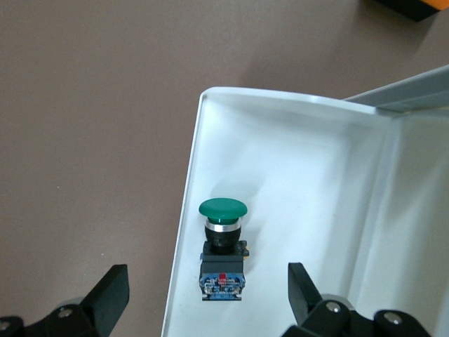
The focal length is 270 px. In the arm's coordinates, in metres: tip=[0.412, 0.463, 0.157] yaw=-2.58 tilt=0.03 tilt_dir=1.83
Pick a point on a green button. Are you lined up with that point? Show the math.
Green button: at (223, 210)
Spot straight below the gripper: (212, 234)
Offset right in the image ~ 0.010 m
Offset up in the image ~ 0.020 m
Image right, in the arm's axes = (cos(yaw), sin(yaw)) = (cos(-2.58), sin(-2.58)) = (-0.846, -0.533)
Image up, in the arm's axes = (-sin(yaw), cos(yaw)) = (0.533, -0.846)
Move = offset right * image right + offset up * image up = 0.010 * (-0.846, -0.533) + 0.020 * (0.533, -0.846) = (0.002, -0.022) m
New position = tip + move = (0.412, 0.463) + (0.002, -0.022) = (0.414, 0.441) m
Distance to move = sqrt(0.002**2 + (-0.022)**2) = 0.022 m
Lined up (within 0.02 m)? 0.022 >= 0.02, so no
